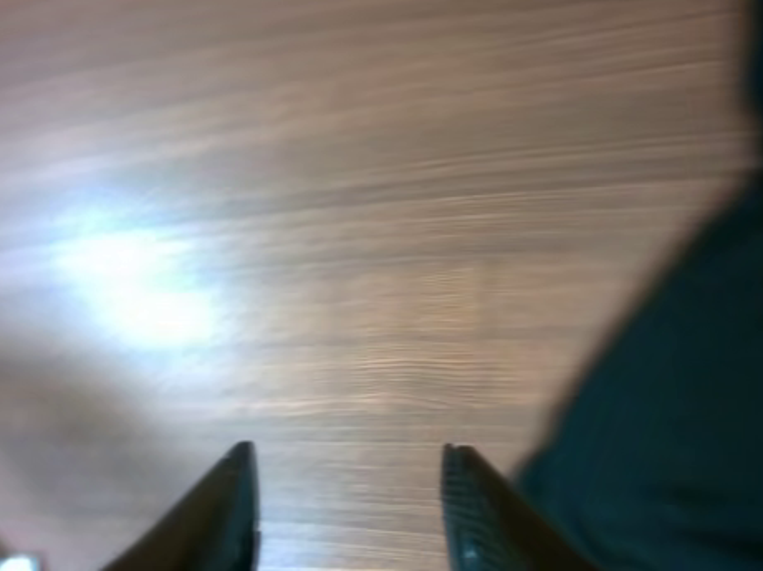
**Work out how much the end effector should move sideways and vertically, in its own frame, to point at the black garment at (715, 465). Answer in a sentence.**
Go 0.222 m to the right and 0.180 m down.

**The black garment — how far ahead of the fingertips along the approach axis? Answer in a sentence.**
It's 0.185 m.

